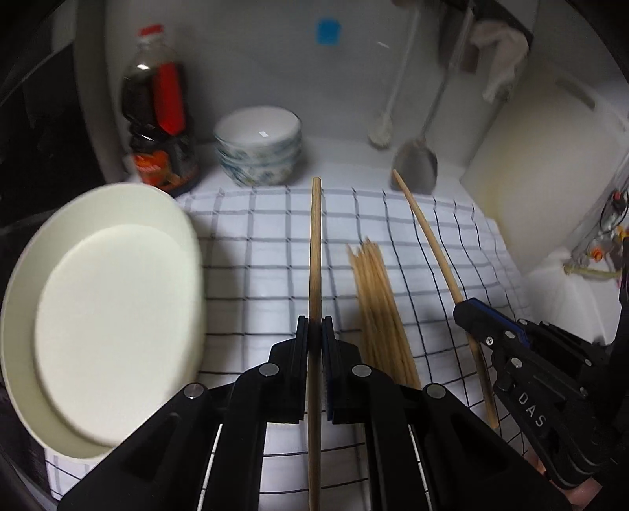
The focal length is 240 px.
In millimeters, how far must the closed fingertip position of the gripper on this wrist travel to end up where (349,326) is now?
124

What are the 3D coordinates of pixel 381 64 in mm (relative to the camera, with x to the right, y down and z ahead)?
(106, -316, 276)

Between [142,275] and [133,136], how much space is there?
191 mm

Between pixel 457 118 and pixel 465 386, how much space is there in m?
0.473

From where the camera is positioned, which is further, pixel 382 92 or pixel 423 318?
pixel 382 92

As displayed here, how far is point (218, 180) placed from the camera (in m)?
0.349

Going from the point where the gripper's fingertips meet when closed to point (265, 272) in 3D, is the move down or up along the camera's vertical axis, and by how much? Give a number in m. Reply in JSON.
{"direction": "up", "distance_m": 0.025}

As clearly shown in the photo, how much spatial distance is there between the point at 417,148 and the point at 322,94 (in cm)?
17.9

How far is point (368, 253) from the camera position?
0.302 metres

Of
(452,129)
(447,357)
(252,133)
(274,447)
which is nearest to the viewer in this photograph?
(274,447)

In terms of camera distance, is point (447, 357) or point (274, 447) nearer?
point (274, 447)

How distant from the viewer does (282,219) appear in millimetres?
304

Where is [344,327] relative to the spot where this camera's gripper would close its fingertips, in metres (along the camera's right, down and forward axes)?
(0.032, 0.032, 0.113)

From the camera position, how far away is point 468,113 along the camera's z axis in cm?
34.6

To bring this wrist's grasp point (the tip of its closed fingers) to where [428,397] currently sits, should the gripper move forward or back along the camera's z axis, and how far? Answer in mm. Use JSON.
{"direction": "back", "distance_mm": 71}

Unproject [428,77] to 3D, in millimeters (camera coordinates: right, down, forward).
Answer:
(195, -318, 286)

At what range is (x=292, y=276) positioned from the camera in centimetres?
26.9

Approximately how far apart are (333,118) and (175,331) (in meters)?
0.388

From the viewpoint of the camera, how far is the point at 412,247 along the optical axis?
12.82 inches

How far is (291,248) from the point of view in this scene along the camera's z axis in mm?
290

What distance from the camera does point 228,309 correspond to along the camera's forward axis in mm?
234

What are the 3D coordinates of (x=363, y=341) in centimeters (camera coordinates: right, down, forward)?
(5.0, 8.1, 23.7)

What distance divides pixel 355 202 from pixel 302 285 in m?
0.149

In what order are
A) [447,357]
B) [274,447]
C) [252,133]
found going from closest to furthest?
[274,447] → [447,357] → [252,133]

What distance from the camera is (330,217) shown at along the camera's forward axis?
1.041ft

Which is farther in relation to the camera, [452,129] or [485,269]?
[452,129]

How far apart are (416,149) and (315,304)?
1.111 ft
